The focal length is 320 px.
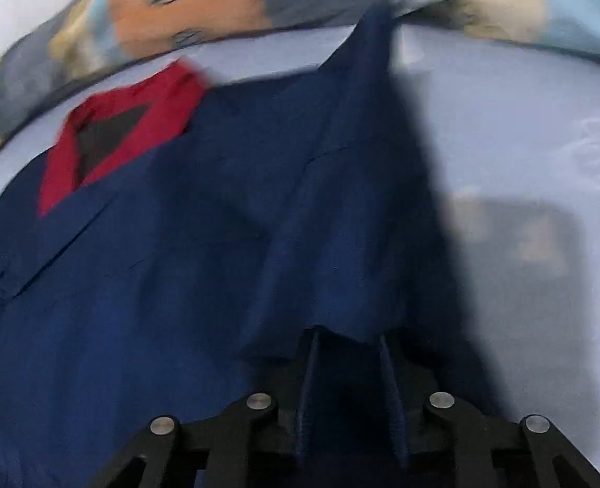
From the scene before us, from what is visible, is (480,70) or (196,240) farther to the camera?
(480,70)

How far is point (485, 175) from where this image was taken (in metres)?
0.154

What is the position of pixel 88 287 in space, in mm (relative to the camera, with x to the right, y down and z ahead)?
(-127, 24, 160)

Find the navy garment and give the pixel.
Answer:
[130,290]

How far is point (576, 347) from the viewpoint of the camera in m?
0.097

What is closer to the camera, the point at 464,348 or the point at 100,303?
the point at 464,348

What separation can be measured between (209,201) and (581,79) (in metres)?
0.344

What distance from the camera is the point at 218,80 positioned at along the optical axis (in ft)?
0.819

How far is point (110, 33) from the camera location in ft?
0.885

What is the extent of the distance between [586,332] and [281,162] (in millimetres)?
172

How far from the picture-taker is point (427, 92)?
0.644 ft

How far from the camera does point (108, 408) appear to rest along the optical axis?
0.134 meters

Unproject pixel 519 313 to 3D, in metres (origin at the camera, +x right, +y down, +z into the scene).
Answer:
(0.093, 0.030, 0.113)

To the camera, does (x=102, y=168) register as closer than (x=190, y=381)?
No

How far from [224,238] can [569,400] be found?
0.172 meters

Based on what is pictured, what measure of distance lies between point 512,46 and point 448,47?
82 millimetres

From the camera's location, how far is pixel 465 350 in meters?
0.113

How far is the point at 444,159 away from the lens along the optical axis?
0.164 meters
